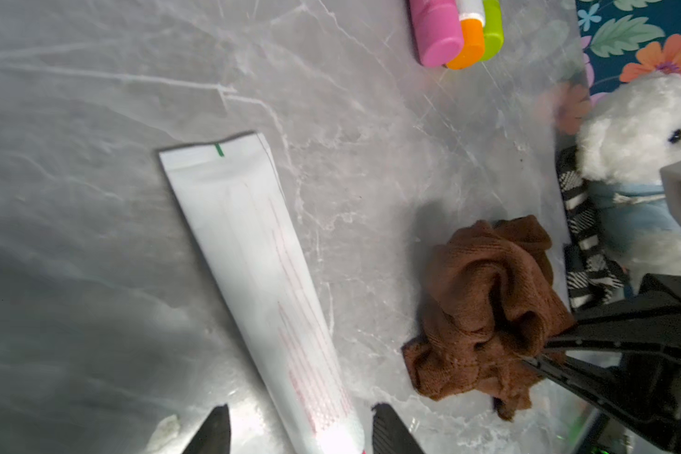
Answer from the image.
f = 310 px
Operator: gap between jaw tips and the tube at <438, 37>? Answer in centimeters.
Robot: 23cm
Operator: How far laterally do the gripper fingers have to travel to be aligned with the brown cloth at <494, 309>? Answer in centimeters.
Robot: 11cm right
Operator: how far do I still have to push forward to be even with the brown cloth
Answer in centimeters.
Robot: 8cm
